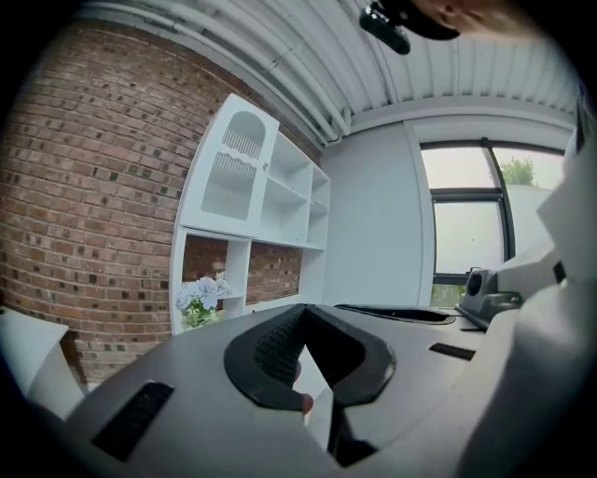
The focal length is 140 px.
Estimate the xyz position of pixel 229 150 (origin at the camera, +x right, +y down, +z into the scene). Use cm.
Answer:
(-29.3, -35.3, 48.8)

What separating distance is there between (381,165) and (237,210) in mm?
1408

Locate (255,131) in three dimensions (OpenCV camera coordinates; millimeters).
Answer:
(-226, -515, 574)

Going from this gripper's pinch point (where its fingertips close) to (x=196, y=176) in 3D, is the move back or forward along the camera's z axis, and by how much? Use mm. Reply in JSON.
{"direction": "forward", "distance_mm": 291}

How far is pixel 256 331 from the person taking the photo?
6.5 cm

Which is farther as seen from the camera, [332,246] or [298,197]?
[332,246]

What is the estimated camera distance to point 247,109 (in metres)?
0.526

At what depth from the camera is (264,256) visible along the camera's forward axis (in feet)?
3.379

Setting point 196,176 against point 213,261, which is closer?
point 196,176

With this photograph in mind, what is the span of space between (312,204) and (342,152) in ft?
3.265

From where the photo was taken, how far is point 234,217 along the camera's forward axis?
20.81 inches

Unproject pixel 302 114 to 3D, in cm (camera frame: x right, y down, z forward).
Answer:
(1.2, -121.0, 113.1)

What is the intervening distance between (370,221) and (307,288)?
84.4 centimetres

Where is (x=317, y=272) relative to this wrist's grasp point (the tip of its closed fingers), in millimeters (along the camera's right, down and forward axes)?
(132, 254, 1077)

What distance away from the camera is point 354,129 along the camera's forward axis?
138.0 centimetres

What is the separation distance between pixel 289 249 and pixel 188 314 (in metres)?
0.993

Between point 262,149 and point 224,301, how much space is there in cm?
82.2

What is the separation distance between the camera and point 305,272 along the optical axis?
125.4 centimetres

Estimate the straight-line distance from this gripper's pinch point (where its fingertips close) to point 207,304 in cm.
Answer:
35.4

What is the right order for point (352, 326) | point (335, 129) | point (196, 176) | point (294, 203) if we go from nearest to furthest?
point (352, 326) → point (196, 176) → point (294, 203) → point (335, 129)

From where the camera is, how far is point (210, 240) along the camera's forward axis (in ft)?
2.369

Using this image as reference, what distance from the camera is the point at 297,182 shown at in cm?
104.3

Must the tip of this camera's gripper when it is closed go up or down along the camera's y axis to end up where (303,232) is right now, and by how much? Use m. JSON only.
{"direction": "up", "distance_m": 0.078}

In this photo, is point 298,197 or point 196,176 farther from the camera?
point 298,197

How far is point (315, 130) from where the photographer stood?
51.46 inches

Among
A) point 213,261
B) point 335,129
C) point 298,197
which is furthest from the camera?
point 335,129

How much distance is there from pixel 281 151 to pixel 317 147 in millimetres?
1030
